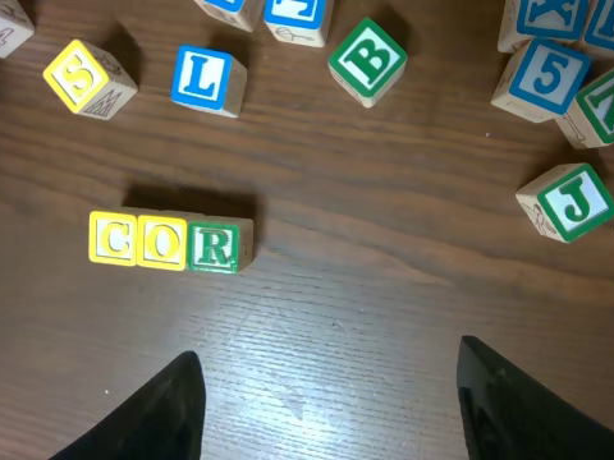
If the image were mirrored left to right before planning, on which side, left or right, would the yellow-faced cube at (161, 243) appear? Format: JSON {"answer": "right"}
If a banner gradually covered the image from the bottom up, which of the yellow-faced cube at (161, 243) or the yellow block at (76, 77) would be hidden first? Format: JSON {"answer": "the yellow-faced cube"}
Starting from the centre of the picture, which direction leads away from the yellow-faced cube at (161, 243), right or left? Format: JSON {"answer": "right"}
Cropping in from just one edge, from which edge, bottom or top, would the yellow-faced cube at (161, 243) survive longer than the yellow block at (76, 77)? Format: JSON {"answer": "top"}
